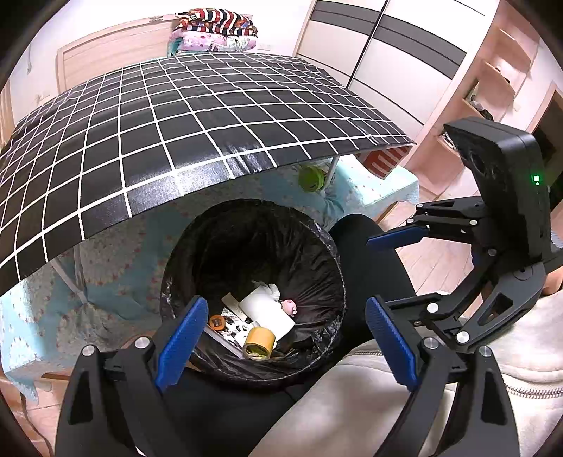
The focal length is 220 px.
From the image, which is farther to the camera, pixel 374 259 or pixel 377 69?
pixel 377 69

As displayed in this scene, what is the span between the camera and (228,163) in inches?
7.12

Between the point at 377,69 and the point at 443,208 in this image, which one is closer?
the point at 443,208

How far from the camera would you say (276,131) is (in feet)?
0.729

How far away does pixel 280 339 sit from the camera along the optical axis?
0.335 m

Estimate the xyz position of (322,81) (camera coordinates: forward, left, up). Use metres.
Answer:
(0.406, -0.085, 0.377)

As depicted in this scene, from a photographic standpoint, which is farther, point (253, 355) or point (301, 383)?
point (253, 355)

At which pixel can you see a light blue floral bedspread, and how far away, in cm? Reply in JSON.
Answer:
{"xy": [116, 260], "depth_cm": 33.3}

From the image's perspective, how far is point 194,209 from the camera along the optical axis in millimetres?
435

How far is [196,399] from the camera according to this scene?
0.205 metres

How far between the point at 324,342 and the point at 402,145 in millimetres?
368

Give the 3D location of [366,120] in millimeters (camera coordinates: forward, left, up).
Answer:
(332, -144, 218)

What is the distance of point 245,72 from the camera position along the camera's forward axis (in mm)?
319

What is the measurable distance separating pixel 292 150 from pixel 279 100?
129 mm

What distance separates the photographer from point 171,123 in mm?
186

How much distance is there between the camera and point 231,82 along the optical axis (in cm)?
27.6

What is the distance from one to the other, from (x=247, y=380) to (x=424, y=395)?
197 mm

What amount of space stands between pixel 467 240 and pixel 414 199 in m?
0.930
